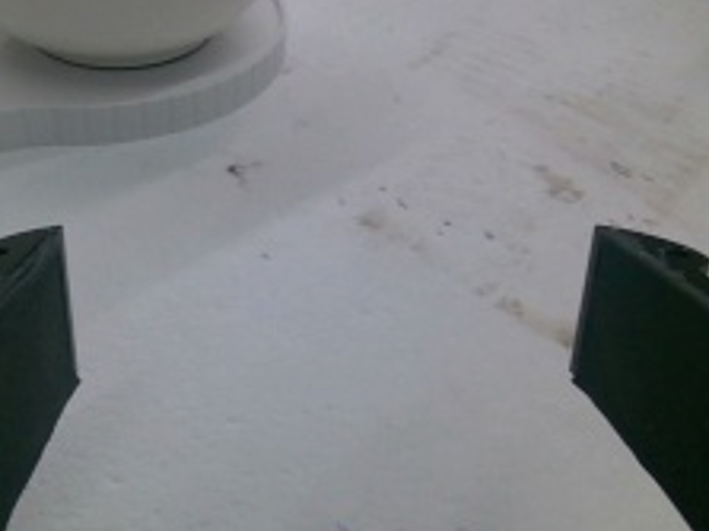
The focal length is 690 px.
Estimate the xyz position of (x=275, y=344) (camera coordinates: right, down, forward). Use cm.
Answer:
(-2.2, 2.2, 18.8)

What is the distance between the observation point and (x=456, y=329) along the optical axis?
0.204 metres

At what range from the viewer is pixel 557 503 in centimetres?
16.9

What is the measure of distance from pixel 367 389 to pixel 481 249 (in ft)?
0.238

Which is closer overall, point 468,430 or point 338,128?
point 468,430

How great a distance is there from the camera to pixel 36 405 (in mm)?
86

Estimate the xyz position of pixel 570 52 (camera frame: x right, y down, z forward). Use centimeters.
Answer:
(10.6, -10.6, 35.8)

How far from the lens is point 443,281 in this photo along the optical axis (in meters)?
0.218

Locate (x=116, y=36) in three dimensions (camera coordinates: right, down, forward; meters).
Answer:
(-0.082, -0.079, 0.229)

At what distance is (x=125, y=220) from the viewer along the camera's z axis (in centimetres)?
21.4

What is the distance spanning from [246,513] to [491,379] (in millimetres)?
76

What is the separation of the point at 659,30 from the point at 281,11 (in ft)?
0.705

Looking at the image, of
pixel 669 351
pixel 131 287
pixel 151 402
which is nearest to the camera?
pixel 669 351

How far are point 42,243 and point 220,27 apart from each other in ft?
0.603

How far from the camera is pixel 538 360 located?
200mm

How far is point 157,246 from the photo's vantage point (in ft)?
0.685

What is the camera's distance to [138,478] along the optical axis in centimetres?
15.3

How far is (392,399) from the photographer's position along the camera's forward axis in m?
0.182

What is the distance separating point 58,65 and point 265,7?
0.104 m

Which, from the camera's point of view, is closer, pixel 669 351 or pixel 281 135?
pixel 669 351

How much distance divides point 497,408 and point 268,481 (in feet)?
0.210

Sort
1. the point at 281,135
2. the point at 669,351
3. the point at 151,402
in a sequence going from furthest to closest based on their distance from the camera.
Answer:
the point at 281,135 → the point at 151,402 → the point at 669,351

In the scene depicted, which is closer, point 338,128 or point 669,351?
point 669,351
